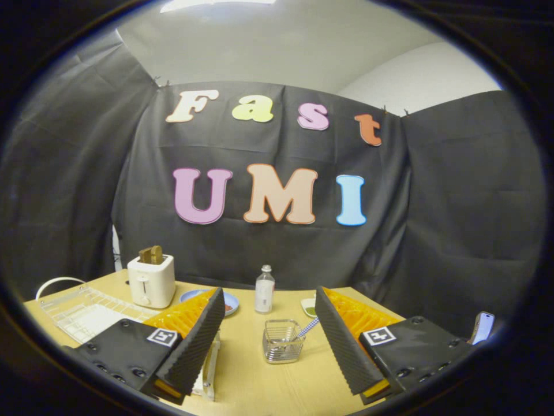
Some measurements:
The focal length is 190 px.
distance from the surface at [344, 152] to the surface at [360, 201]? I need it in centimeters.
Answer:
I get 35.0 centimeters.
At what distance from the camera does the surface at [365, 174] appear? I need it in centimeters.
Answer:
It's 105.4 centimeters away.
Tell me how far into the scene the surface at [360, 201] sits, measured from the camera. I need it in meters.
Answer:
Close to 1.027 meters.
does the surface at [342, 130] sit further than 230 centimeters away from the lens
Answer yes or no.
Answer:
No.
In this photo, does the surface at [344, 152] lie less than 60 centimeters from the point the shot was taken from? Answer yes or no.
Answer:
No.
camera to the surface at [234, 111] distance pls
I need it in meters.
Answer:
That's 0.964 meters.
